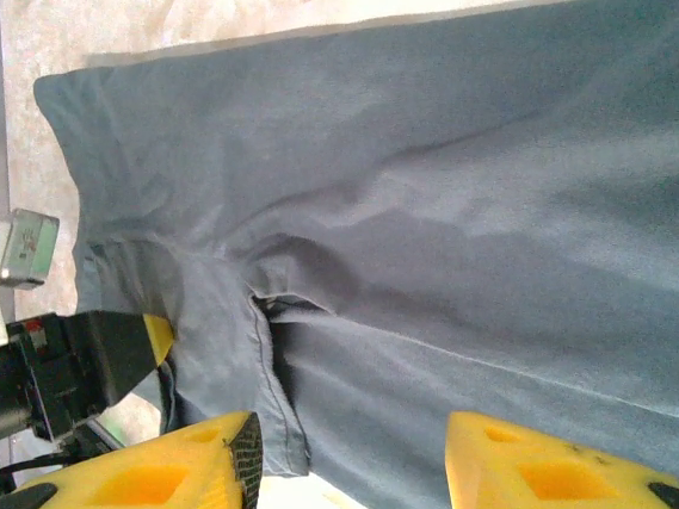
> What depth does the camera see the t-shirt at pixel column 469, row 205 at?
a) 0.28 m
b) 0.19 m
b
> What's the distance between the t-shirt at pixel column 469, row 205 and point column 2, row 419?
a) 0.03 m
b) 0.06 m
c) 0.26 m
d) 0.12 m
c
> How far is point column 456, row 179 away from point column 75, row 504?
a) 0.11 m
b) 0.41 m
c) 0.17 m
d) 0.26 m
c
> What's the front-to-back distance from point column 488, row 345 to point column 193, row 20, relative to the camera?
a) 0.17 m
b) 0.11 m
b
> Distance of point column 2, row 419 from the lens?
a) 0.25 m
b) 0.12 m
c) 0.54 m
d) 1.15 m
a
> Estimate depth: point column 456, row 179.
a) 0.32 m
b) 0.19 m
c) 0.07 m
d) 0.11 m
b
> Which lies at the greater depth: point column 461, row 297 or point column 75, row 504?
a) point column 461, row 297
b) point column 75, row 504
a
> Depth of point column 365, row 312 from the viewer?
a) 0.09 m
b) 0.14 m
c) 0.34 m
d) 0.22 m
d
